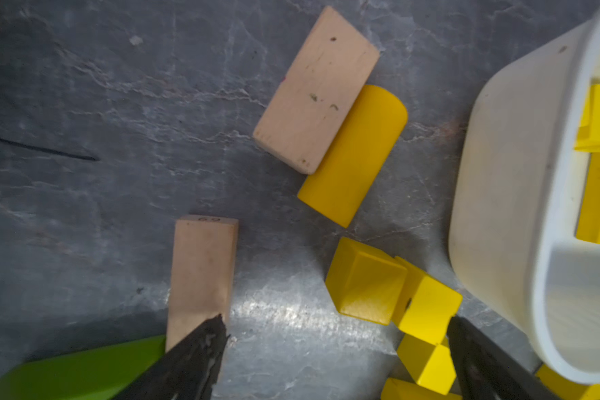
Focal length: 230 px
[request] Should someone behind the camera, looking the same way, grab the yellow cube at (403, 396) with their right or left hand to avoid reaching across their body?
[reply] Right.
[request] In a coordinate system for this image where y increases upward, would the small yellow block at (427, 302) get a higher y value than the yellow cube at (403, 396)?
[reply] Yes.
